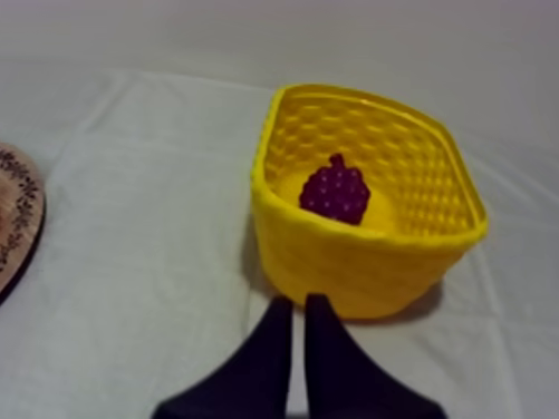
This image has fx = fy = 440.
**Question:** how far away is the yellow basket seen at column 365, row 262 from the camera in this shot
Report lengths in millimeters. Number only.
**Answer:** 278

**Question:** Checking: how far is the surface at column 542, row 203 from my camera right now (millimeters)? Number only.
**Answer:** 529

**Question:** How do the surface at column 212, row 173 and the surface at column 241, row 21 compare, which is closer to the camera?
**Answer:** surface at column 212, row 173

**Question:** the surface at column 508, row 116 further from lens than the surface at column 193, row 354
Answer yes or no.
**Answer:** Yes.

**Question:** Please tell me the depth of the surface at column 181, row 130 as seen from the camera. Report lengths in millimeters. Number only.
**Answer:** 516

